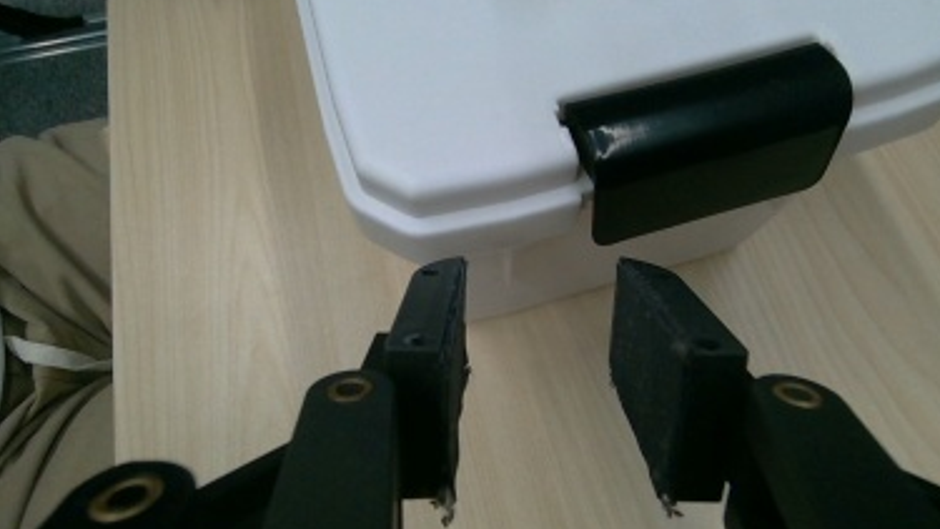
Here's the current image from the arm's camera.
Suppose the lid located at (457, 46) slid a tiny bit right within the picture. Would its on-screen distance from the black latch grow?
1: yes 2: no
2
If this camera image were flipped horizontally once, which side of the black latch would the lid be on: right or left?
1: left 2: right
2
